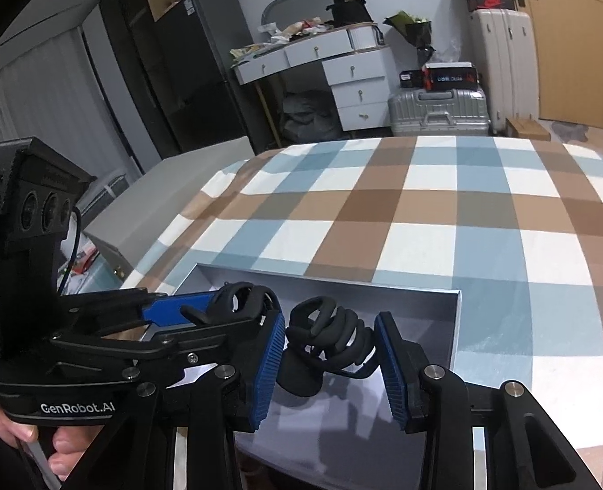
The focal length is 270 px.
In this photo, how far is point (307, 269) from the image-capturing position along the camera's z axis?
0.816 feet

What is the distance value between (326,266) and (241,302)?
108 mm

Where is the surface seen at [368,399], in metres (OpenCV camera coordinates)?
(0.037, 0.091, 0.140)

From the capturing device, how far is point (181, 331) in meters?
0.108

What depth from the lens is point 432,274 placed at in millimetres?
195

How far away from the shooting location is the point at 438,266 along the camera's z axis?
0.650ft

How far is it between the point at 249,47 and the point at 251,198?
5.851 feet

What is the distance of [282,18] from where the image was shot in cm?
146.7

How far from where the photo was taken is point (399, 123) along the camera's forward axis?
1.142 m

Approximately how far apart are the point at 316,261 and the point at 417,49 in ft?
5.534

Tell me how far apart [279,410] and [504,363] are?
0.475ft

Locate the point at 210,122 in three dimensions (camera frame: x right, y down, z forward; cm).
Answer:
(-71.6, -93.6, 188.7)

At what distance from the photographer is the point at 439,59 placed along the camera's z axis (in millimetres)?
1087

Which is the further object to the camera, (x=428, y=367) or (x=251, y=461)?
(x=251, y=461)

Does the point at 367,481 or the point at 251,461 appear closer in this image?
the point at 367,481

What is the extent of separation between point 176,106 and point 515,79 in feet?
7.846

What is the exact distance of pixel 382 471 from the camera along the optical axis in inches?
4.05

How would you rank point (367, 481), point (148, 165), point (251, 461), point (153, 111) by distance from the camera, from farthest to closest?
point (148, 165)
point (153, 111)
point (251, 461)
point (367, 481)

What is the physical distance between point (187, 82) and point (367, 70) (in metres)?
1.340

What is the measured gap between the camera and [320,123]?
66.13 inches

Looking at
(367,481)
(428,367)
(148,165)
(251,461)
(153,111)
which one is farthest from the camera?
(148,165)

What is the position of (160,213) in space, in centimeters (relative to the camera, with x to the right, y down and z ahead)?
(-23.9, -5.3, 41.7)

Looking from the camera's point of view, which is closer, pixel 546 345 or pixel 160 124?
pixel 546 345
